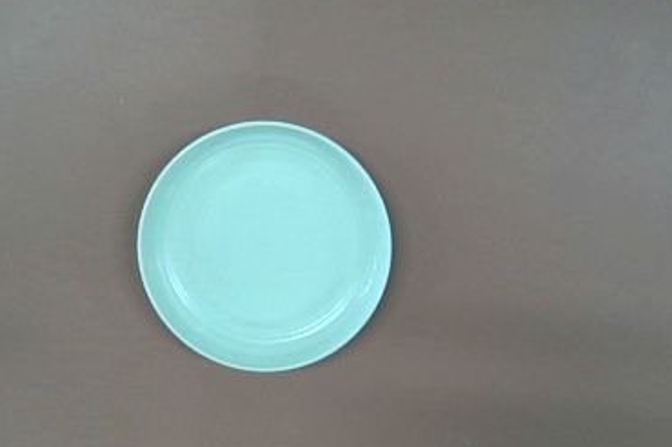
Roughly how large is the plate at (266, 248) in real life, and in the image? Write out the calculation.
Real span ≈ 19.8 cm
Edges: (138, 247), (391, 247)
Apparent span = 391 − 138 = 253 px
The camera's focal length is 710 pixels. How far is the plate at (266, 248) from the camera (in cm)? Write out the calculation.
Depth = focal length × real span / apparent span = 710 × 19.8 / 253 = 55.6 cm
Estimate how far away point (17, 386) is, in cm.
60.5
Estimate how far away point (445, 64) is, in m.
0.542
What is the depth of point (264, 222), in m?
0.565
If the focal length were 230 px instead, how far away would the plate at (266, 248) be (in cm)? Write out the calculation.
Depth = focal length × real span / apparent span = 230 × 19.8 / 253 = 18.0 cm
